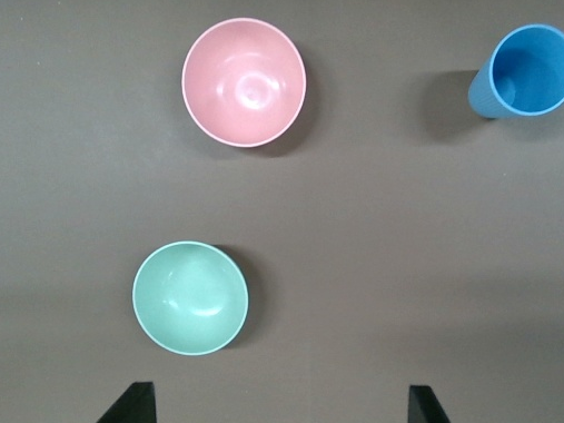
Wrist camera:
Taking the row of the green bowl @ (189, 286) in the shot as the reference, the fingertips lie below it.
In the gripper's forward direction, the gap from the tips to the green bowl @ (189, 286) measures 374 millimeters.
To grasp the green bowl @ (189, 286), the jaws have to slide left.
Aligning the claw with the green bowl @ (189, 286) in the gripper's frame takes 142 millimeters left and 45 millimeters down.
